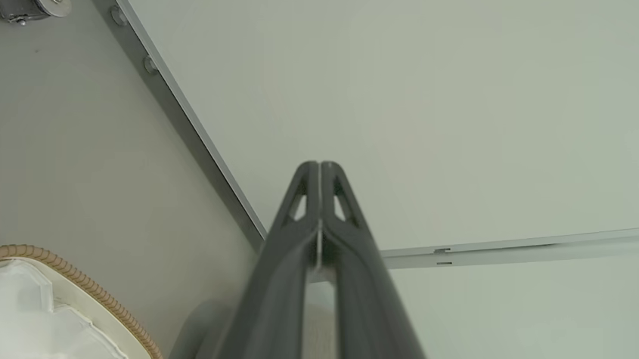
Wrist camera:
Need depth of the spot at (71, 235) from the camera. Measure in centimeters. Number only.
50.9
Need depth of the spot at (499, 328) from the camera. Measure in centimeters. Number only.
99.9
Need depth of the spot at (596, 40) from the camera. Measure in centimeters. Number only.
50.0
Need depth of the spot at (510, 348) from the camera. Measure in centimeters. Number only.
105.5
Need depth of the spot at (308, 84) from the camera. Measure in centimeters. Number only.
61.5
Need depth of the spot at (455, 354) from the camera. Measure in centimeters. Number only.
112.0
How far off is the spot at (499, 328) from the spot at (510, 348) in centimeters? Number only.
11.1
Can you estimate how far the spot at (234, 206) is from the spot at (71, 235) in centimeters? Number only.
43.0
